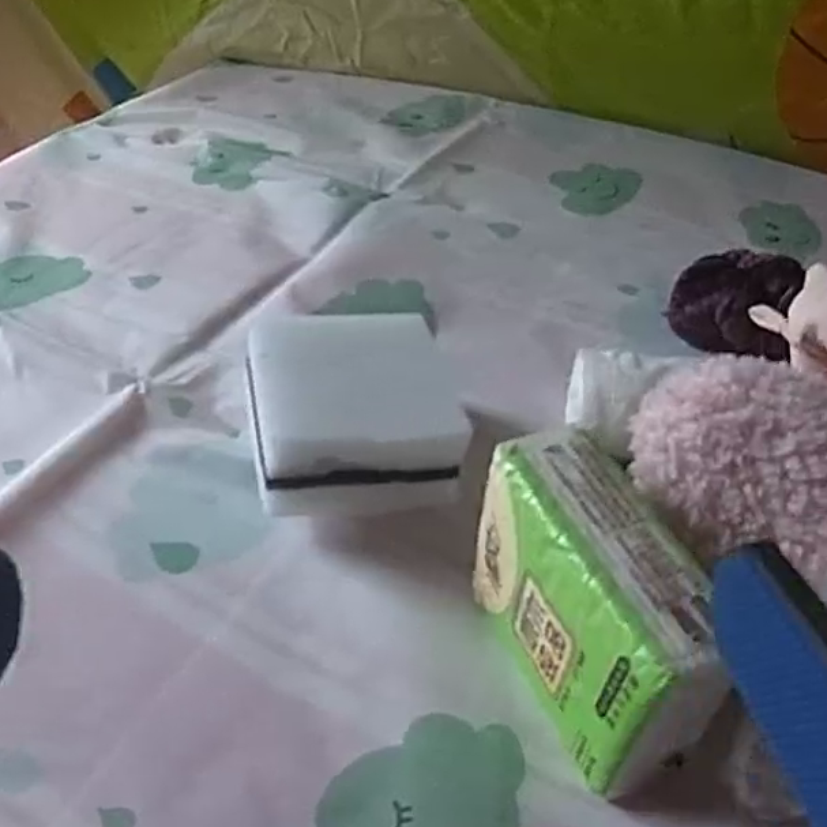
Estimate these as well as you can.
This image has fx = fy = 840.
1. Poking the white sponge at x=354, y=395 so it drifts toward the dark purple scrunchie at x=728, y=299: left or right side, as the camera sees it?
left
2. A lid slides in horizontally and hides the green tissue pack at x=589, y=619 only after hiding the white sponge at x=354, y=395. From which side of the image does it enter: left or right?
left
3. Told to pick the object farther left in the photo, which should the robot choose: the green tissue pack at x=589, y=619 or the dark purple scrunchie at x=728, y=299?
the green tissue pack
